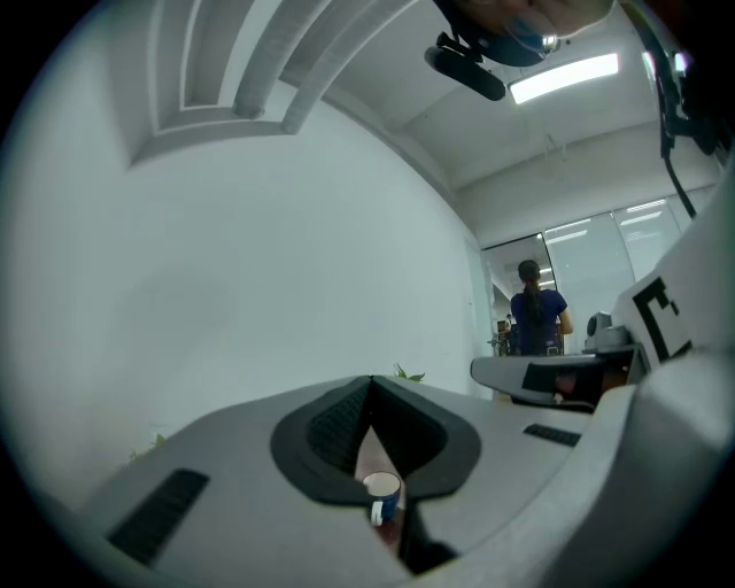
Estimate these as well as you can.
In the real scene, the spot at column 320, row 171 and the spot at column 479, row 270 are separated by 2.128 m, point to point.
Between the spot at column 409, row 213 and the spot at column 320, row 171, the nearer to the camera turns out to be the spot at column 320, row 171.
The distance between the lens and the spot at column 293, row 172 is 0.542 m.
